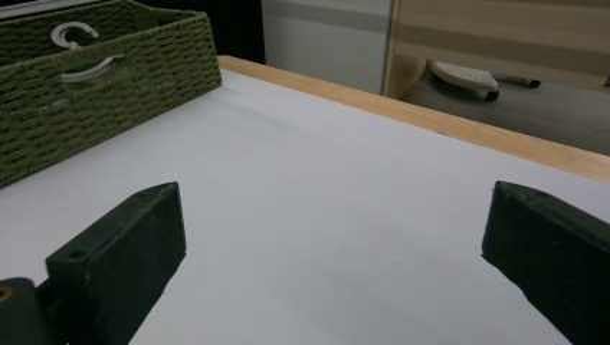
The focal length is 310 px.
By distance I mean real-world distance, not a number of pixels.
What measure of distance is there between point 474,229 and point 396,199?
76mm

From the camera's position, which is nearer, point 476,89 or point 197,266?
point 197,266

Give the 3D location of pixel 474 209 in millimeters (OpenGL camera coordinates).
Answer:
(169, -36, -308)

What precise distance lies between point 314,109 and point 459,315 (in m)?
0.33

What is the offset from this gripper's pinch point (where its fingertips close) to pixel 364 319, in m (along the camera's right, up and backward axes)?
(0.036, -0.100, -0.116)

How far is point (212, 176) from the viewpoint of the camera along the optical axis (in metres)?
0.36

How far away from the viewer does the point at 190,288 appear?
0.832 feet

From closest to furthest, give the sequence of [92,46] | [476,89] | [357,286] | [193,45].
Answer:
[357,286] < [92,46] < [193,45] < [476,89]

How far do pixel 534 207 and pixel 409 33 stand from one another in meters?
1.46

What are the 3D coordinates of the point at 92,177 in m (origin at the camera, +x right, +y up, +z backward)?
(-0.253, -0.005, -0.371)

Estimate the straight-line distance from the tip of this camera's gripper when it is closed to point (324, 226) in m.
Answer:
0.19

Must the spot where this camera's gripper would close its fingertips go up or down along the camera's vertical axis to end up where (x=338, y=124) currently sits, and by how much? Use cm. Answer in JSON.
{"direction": "up", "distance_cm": 7.7}

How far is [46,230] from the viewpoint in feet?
1.01

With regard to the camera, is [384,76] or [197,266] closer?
[197,266]

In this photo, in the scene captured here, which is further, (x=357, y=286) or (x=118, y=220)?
(x=357, y=286)

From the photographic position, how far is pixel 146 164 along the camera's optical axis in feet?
1.27

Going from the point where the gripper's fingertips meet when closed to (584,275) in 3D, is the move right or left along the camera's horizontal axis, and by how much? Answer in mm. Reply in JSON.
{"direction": "right", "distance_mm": 49}

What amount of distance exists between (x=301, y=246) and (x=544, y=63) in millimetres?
1301

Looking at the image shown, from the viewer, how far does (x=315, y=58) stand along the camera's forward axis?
1.63 metres

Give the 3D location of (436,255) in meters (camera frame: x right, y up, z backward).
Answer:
(0.115, -0.071, -0.269)

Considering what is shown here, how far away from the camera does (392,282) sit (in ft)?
0.82

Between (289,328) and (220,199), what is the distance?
15.8 cm

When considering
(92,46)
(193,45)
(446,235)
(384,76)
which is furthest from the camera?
(384,76)

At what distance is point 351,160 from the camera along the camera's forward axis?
375 mm

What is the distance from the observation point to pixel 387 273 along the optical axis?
257 millimetres

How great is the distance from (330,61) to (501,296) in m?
1.51

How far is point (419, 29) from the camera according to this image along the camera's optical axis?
4.298 ft
